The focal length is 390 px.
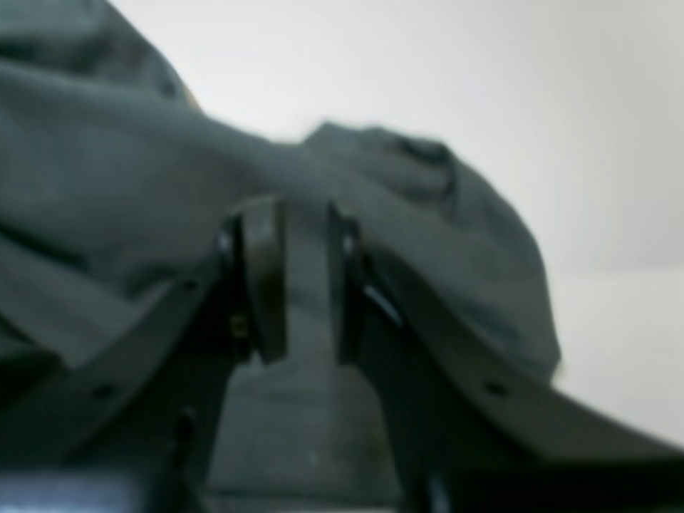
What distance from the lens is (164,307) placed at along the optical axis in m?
0.075

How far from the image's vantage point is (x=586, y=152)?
8.40 inches

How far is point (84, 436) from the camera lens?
0.045 meters

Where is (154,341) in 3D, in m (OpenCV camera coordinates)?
(-0.033, 0.015, 0.065)

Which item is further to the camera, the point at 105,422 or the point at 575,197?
the point at 575,197

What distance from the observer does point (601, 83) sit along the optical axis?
225 mm

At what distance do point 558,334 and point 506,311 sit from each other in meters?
0.035

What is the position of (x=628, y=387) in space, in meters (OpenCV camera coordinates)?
(0.127, 0.059, 0.186)

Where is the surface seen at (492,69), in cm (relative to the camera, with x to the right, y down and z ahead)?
(8.0, -10.1, 21.9)

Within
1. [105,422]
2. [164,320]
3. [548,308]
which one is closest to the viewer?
[105,422]

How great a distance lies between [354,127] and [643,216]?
0.493 feet

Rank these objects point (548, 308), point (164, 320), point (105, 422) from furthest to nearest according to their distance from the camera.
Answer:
1. point (548, 308)
2. point (164, 320)
3. point (105, 422)

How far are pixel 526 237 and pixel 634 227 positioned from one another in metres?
0.065

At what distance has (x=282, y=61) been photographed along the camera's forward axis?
20.4cm

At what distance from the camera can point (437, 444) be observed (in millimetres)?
65

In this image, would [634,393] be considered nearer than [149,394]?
No

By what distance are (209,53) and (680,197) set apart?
25.2cm

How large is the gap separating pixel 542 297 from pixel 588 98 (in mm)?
119

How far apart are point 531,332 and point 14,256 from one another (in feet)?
0.737

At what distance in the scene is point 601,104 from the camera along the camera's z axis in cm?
22.2

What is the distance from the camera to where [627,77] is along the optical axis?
228mm

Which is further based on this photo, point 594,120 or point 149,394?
point 594,120

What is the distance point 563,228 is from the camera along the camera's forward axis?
20.1 cm
